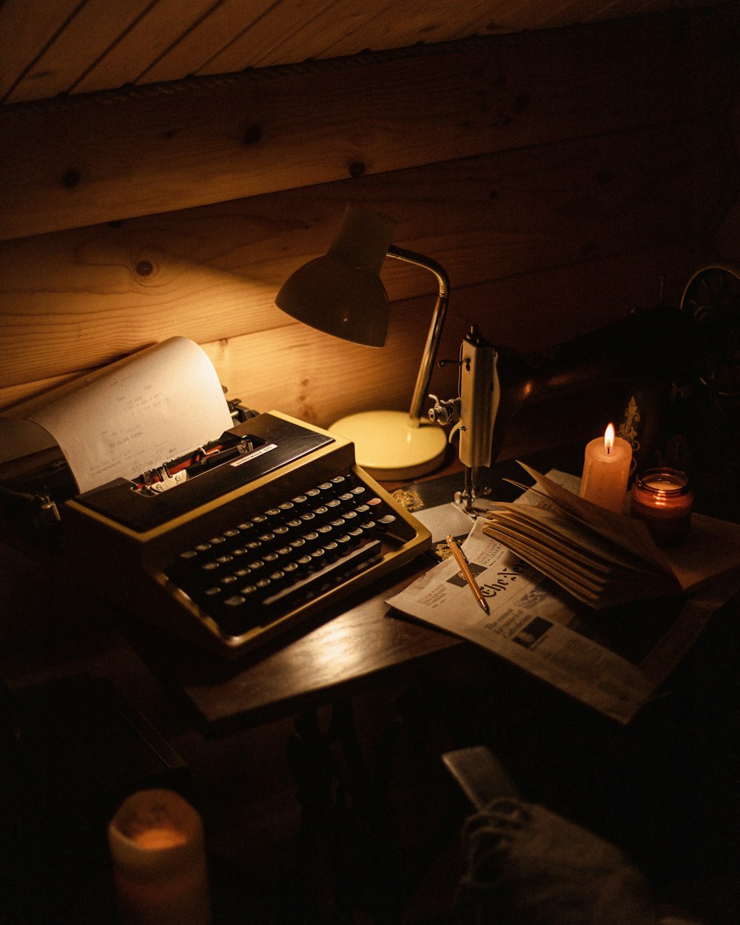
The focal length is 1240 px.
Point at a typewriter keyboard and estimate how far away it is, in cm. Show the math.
Location: (285, 553)
Edge pixels: (191, 598), (388, 507)
Apparent span = √((388 − 191)² + (598 − 507)²) = 217 px
Actual span ≈ 22.8 cm
Depth = focal length × actual span ÷ apparent span = 1240 × 22.8 ÷ 217 = 130.3 cm
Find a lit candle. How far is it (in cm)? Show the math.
Location: (606, 471)
Edge pixels: (604, 507), (610, 424)
Apparent span = √((610 − 604)² + (507 − 424)²) = 83 px
Actual span ≈ 9.5 cm
Depth = focal length × actual span ÷ apparent span = 1240 × 9.5 ÷ 83 = 141.9 cm
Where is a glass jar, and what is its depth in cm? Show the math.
Location: (663, 503)
Edge pixels: (655, 468), (673, 544)
Apparent span = √((673 − 655)² + (544 − 468)²) = 78 px
Actual span ≈ 8.6 cm
Depth = focal length × actual span ÷ apparent span = 1240 × 8.6 ÷ 78 = 136.7 cm
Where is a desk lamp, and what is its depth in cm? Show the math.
Location: (365, 321)
Edge pixels: (347, 206), (408, 476)
Apparent span = √((408 − 347)² + (476 − 206)²) = 277 px
Actual span ≈ 30.7 cm
Depth = focal length × actual span ÷ apparent span = 1240 × 30.7 ÷ 277 = 137.4 cm
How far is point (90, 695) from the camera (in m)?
1.515
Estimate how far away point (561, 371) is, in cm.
144.1
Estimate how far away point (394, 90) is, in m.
1.561
